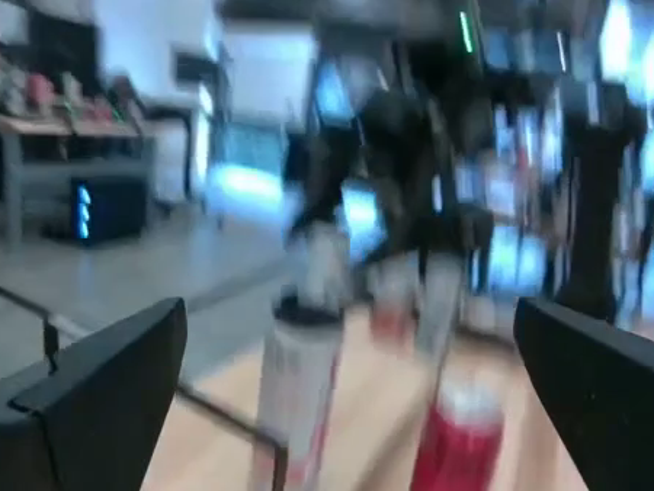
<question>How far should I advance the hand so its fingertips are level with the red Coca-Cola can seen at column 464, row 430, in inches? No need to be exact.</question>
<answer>8 in</answer>
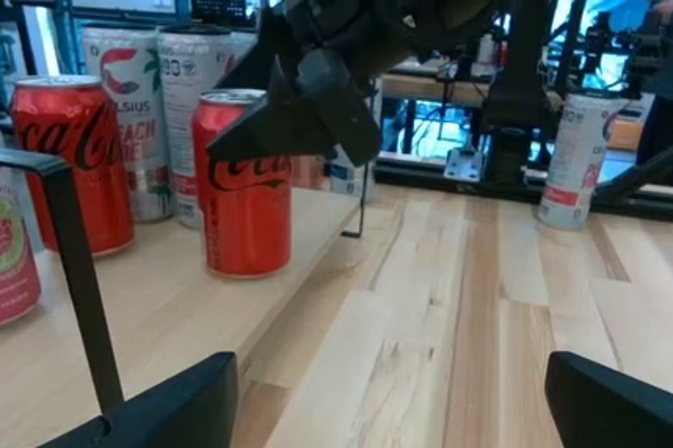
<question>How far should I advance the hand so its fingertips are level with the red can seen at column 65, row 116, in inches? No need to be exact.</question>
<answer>10 in</answer>
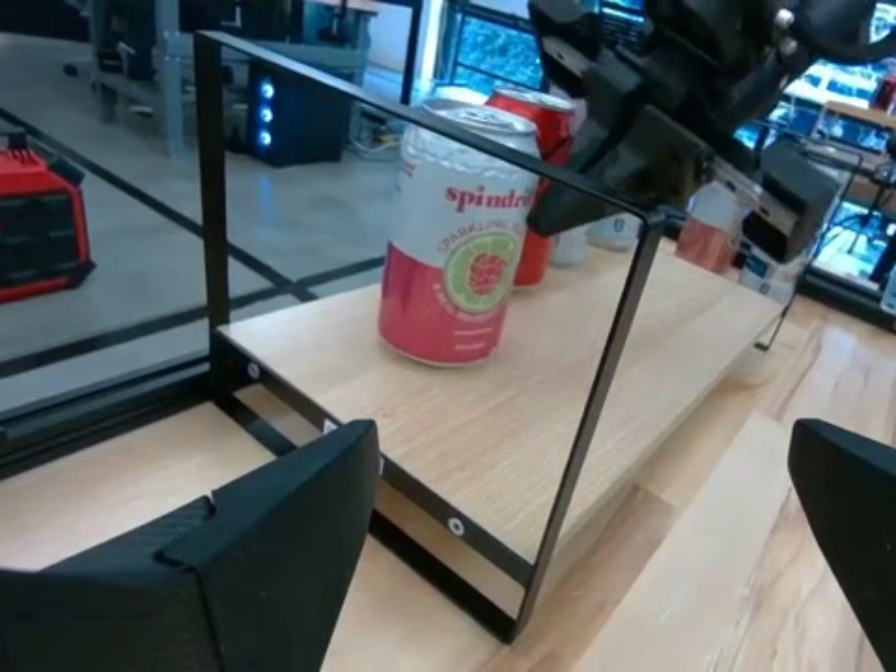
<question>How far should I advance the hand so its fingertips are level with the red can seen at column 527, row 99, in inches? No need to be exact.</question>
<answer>11 in</answer>
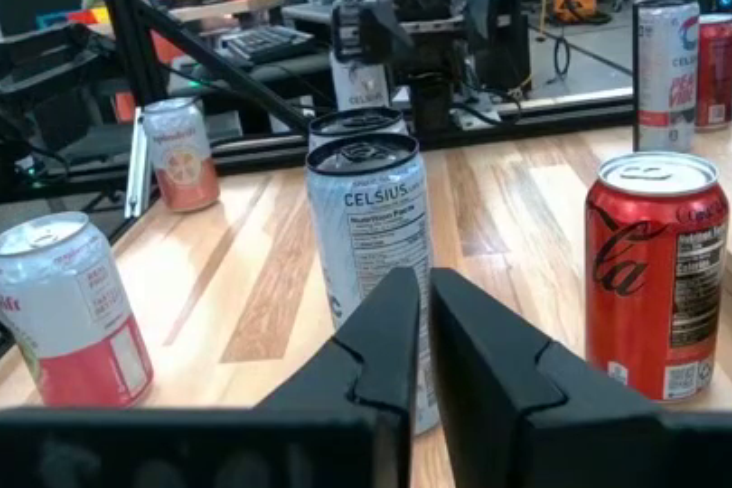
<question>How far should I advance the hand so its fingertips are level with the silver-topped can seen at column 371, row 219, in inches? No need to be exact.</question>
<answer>6 in</answer>
